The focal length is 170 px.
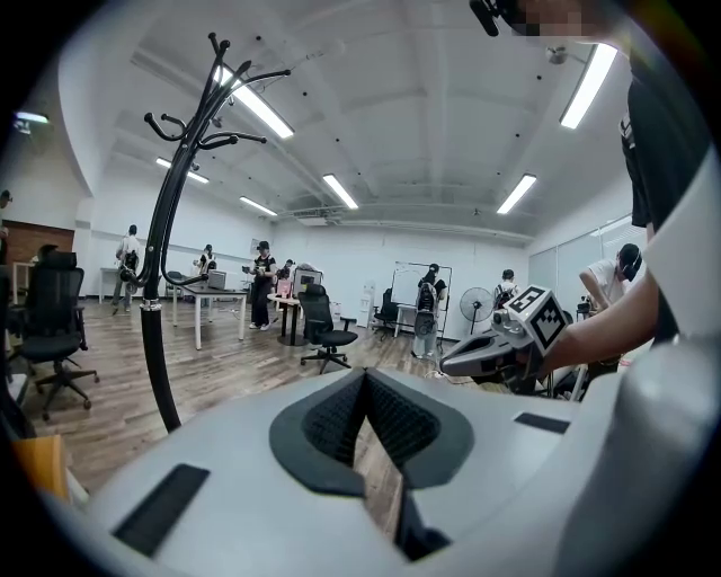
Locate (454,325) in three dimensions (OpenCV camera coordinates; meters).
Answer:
(2.309, 0.909, 3.830)

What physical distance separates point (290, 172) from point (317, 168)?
0.613m

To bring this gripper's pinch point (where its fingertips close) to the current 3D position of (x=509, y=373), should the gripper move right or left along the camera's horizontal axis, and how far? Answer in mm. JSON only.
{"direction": "right", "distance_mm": 206}

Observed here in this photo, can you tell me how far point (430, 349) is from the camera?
112.69 inches

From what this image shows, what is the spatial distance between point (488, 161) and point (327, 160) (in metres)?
3.237

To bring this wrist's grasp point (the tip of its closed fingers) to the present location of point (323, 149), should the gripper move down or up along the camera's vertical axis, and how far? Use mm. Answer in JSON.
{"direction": "up", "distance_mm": 2762}

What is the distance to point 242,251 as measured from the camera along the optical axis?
16.205ft

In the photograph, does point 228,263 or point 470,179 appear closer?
point 470,179

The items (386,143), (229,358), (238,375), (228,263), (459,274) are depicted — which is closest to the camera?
(238,375)

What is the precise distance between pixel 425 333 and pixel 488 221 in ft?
10.995

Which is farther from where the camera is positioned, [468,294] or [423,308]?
[468,294]

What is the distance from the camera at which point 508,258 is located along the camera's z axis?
3477 millimetres

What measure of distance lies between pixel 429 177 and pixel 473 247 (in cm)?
204.2

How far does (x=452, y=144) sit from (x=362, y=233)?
3.151 meters

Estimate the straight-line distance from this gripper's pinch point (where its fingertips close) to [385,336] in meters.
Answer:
3.890

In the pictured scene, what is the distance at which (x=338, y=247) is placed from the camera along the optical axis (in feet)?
16.392

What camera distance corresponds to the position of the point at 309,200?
4583 millimetres

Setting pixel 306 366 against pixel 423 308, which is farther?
pixel 423 308

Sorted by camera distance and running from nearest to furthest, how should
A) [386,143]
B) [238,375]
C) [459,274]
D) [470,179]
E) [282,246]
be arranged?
1. [238,375]
2. [386,143]
3. [470,179]
4. [459,274]
5. [282,246]

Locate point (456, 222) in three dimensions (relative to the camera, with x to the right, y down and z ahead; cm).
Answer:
(243.7, -167.5, 382.4)

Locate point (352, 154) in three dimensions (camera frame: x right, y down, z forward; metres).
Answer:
(-0.176, -2.675, 2.883)

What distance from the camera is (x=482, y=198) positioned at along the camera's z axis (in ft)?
11.450

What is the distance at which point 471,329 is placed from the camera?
349.1 cm

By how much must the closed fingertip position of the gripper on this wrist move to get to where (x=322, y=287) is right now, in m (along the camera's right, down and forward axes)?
(-0.573, -0.059, 2.368)

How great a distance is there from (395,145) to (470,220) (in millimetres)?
2579

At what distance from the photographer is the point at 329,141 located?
8.289ft

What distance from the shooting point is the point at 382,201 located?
171.28 inches
